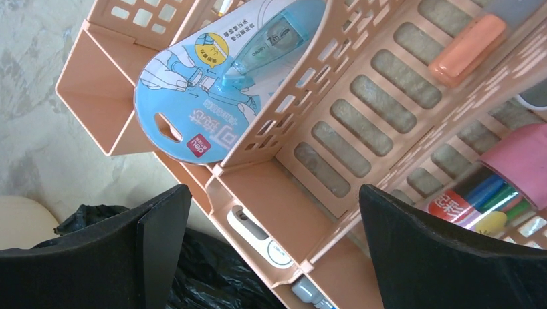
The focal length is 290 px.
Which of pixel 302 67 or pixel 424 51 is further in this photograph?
pixel 424 51

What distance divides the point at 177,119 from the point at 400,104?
0.530 ft

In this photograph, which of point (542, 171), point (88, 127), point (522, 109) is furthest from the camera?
point (88, 127)

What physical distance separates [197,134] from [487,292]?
0.528 ft

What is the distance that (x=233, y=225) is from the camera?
8.80 inches

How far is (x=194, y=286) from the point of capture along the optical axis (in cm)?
23.8

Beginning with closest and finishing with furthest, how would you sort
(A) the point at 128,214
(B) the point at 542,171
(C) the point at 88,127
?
(A) the point at 128,214 → (B) the point at 542,171 → (C) the point at 88,127

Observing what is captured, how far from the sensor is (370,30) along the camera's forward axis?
8.13 inches

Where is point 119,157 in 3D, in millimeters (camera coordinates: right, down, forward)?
(-184, 4, 346)

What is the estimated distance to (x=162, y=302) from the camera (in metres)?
0.113

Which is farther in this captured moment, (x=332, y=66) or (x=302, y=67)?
(x=332, y=66)

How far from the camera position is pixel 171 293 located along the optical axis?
0.232m

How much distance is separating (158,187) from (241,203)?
183 millimetres

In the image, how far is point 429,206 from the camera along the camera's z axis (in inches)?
7.19

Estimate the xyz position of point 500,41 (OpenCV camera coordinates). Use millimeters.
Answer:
(142, -71, 180)

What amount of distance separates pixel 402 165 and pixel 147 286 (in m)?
0.162

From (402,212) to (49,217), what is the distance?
0.465 meters

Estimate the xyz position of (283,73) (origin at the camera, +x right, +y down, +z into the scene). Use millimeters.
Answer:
(7, -55, 200)

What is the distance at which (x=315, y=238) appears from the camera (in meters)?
0.201

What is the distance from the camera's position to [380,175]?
0.754ft

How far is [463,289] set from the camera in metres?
0.066

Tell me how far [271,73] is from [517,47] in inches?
6.32
